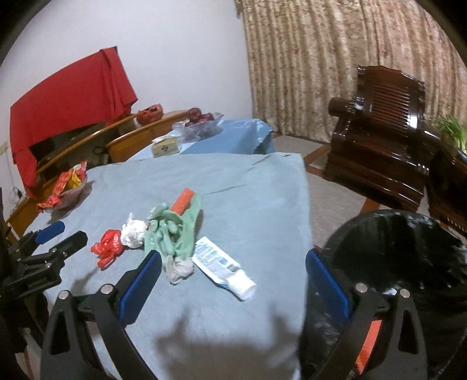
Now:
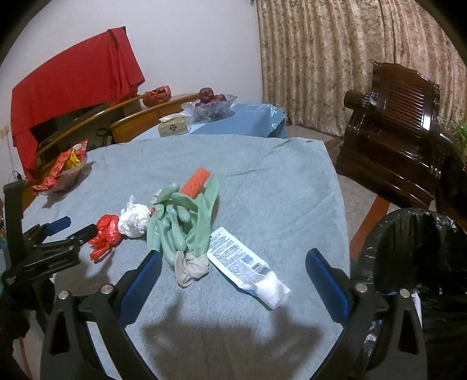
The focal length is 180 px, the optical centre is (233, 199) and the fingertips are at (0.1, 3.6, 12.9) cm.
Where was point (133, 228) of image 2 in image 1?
[133, 240]
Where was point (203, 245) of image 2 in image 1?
[188, 250]
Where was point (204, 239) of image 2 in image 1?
[188, 246]
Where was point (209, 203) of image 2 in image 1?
[192, 217]
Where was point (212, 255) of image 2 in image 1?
[196, 259]
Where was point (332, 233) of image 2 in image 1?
[295, 238]
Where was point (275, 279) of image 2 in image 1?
[243, 275]
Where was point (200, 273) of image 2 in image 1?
[187, 272]
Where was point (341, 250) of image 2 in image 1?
[301, 252]
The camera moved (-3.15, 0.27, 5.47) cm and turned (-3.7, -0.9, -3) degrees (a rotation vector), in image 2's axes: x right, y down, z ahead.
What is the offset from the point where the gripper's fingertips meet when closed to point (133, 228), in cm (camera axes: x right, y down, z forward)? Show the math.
In image 1: (133, 240)
Lens distortion: too large to triangulate
Depth by eye ≈ 23.8 cm
Right of the camera ≈ -15.1 cm
Down from the camera ≈ 4.4 cm
From the fingertips = (right, down, depth) - fingertips = (-15.1, 4.4, 23.8) - (0.1, 3.6, 12.9) = (-15.2, 0.8, 10.9) cm
Between the fingers? no
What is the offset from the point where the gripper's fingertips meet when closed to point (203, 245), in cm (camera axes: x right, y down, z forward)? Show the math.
In image 1: (188, 250)
Lens distortion: too large to triangulate
Depth by eye ≈ 20.7 cm
Right of the camera ≈ -3.6 cm
Down from the camera ≈ 5.5 cm
From the fingertips = (right, down, depth) - fingertips = (-3.6, 5.5, 20.7) - (0.1, 3.6, 12.9) = (-3.7, 1.9, 7.8) cm
Between the fingers? no
